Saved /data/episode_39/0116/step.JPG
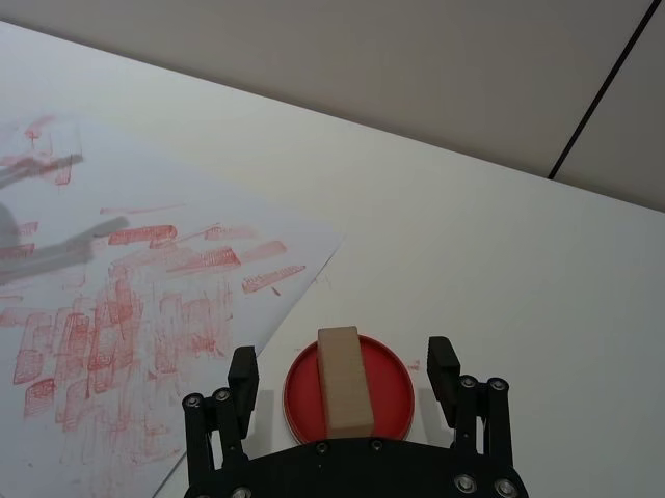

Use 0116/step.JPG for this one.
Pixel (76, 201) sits 11.1 inches from the camera.
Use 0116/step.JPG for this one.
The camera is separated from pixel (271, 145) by 13.7 inches.
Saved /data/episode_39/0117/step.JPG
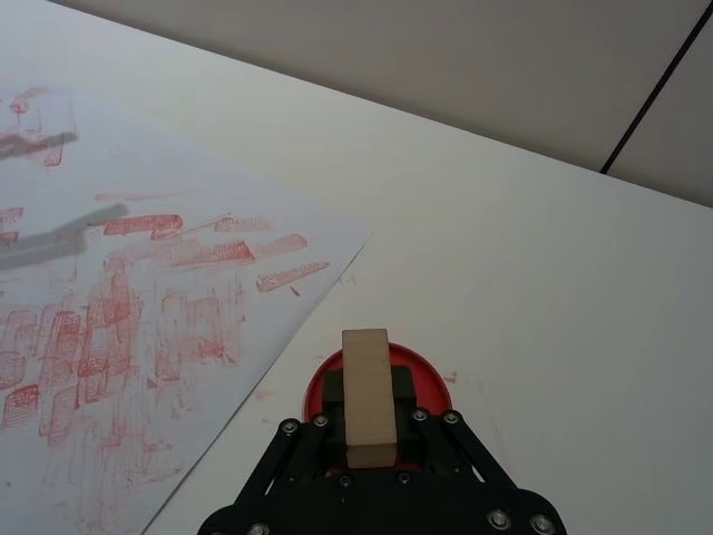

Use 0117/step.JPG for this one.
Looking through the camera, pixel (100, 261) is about 9.2 inches away.
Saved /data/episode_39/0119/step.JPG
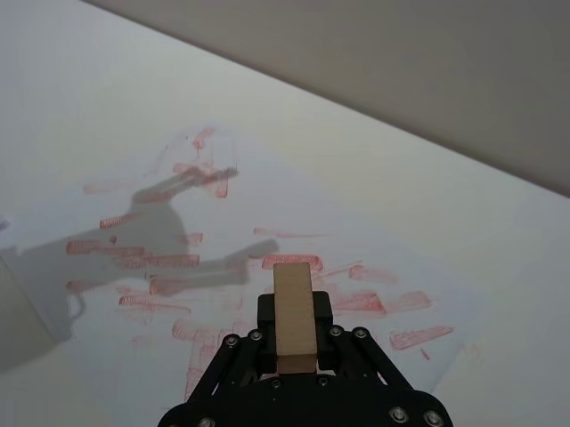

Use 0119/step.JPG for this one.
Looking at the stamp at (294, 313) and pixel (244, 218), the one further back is pixel (244, 218).
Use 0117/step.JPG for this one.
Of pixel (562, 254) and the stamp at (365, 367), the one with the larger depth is pixel (562, 254).
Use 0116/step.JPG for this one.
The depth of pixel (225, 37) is 14.7 inches.
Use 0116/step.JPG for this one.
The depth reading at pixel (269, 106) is 15.1 inches.
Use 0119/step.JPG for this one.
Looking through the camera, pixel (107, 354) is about 7.8 inches away.
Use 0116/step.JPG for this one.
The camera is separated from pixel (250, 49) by 14.7 inches.
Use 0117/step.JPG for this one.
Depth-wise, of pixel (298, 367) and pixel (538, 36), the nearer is pixel (298, 367).
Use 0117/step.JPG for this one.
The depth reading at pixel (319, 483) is 4.3 inches.
